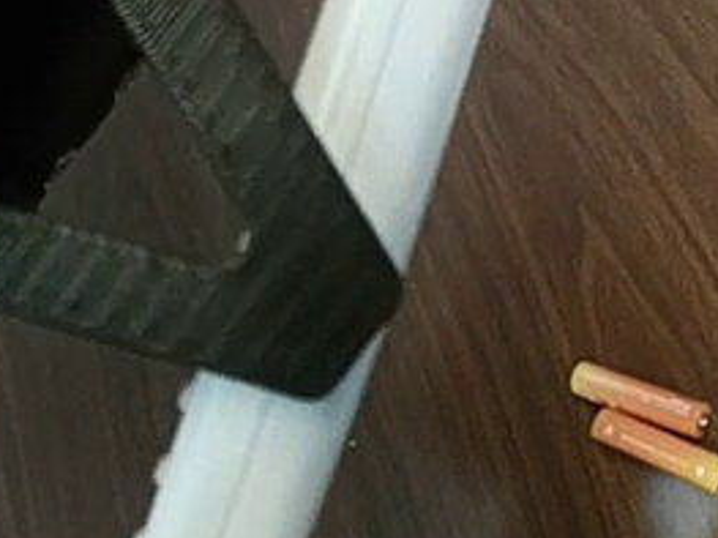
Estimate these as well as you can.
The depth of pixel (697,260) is 27 centimetres.
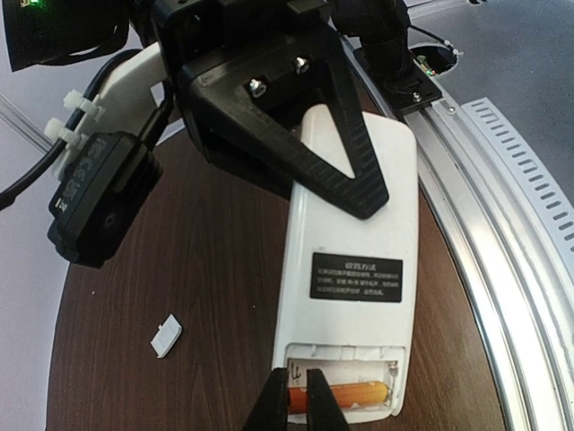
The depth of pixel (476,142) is 27 centimetres.
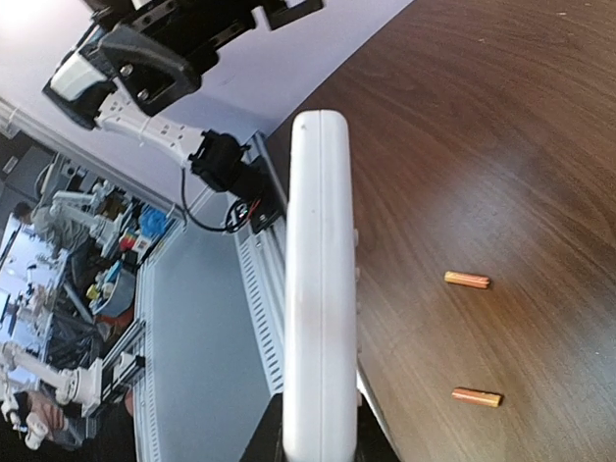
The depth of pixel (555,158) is 27 centimetres.
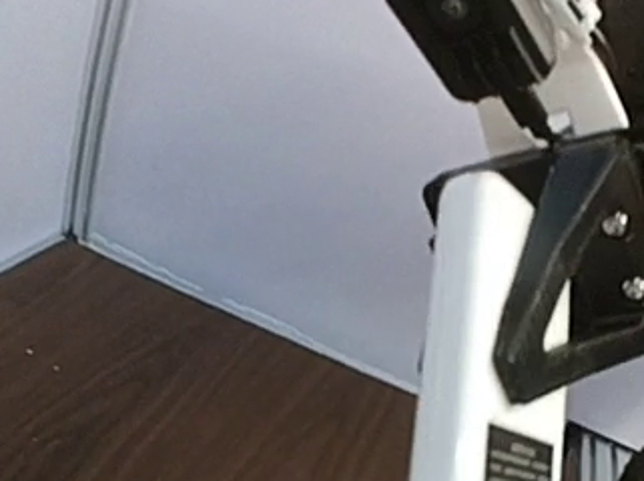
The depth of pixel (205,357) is 71 centimetres.
